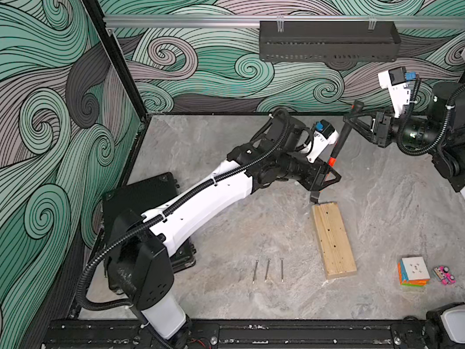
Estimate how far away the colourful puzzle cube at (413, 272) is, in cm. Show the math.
Endpoints: (413, 256), (413, 288)
True size ≈ 7.9 cm
Size in the image = 288 - 256 = 32 px
Focal length ≈ 320 px
Depth = focal length * true size / size in the image = 320 * 7.9 / 32 = 79.0 cm
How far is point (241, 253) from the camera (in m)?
0.889
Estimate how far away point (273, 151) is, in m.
0.543
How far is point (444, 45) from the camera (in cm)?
105.6
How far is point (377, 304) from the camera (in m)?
0.806
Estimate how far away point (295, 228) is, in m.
0.938
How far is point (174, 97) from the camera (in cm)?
122.0
